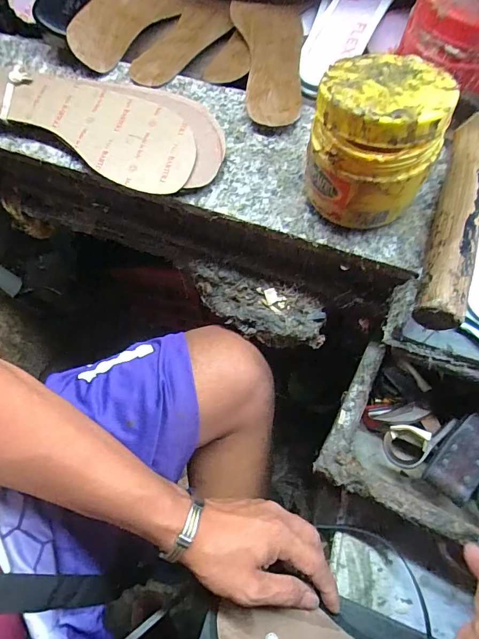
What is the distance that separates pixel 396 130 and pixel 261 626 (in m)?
0.421

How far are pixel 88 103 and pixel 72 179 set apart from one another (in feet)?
0.254

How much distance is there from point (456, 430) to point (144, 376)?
309 mm

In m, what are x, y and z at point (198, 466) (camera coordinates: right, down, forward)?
(-0.049, 0.175, 0.470)

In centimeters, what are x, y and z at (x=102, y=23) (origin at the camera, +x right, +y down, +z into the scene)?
(-14.8, -32.1, 42.7)

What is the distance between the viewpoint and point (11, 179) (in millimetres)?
461

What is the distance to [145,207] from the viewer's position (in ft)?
1.347

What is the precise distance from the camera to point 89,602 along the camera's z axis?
0.429 meters

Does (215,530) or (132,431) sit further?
(132,431)

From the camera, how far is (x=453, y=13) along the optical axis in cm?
32.8

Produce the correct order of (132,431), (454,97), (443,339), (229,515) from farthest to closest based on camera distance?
(132,431), (229,515), (443,339), (454,97)

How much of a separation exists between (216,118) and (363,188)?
0.645 ft

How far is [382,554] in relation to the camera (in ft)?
1.311

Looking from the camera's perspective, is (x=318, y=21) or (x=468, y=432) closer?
(x=468, y=432)

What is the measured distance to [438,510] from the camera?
34.9cm

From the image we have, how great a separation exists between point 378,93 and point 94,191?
29.1 centimetres

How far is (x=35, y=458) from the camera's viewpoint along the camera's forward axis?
0.976 ft

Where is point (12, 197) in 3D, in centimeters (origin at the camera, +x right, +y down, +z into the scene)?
(-28.0, -15.0, 48.6)

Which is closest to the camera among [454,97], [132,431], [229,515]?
[454,97]

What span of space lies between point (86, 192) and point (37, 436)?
25.8 cm

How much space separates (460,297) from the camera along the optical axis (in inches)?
10.93

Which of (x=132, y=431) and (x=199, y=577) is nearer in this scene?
(x=199, y=577)

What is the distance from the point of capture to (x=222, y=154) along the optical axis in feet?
1.219
